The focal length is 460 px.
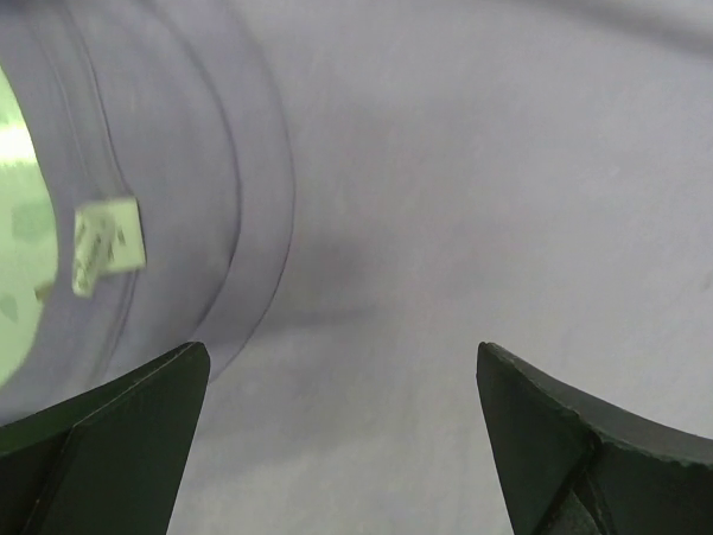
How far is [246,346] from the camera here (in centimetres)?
19.0

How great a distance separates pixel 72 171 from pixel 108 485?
0.369 feet

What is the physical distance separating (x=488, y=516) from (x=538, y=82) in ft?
0.73

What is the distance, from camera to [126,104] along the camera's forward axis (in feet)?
0.52

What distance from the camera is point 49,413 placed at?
0.09 m

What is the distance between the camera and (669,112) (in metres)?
0.22

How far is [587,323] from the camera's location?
0.24 meters

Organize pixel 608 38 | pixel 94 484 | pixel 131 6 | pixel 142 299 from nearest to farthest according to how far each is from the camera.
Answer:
1. pixel 94 484
2. pixel 131 6
3. pixel 142 299
4. pixel 608 38

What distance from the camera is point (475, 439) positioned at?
235 mm

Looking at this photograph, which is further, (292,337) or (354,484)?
(354,484)

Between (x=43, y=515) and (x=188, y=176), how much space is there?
0.12 metres

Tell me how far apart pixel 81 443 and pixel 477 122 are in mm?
176

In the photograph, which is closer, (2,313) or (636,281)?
(2,313)

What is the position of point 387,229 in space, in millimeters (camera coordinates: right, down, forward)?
(13, -16, 194)

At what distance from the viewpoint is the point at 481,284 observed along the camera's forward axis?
21.3 centimetres

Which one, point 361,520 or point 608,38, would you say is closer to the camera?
point 608,38

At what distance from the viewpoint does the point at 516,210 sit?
0.21 meters

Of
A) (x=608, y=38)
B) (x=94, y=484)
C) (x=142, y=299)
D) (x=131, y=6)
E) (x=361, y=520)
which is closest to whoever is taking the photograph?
(x=94, y=484)

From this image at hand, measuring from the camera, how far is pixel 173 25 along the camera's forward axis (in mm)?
156

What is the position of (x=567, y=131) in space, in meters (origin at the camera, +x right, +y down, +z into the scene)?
(0.095, -0.062, 0.207)

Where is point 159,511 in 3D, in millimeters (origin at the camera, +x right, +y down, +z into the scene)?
(-48, 60, 112)

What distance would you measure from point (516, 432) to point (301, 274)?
0.11 meters
